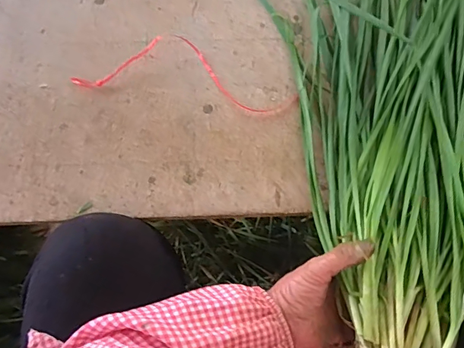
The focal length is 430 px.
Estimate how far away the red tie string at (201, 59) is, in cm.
47.2
